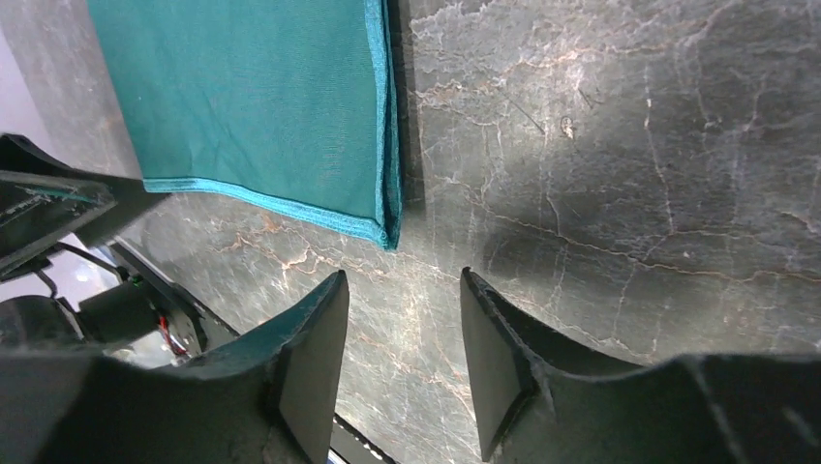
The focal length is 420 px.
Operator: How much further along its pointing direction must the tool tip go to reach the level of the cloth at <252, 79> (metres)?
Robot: Looks like 0.10 metres.
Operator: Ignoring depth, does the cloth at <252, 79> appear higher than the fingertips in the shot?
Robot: Yes.
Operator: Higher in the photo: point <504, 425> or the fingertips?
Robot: In the photo, the fingertips appear higher than point <504, 425>.
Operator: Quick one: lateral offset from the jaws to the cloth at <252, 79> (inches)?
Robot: I'd say 3 inches left.
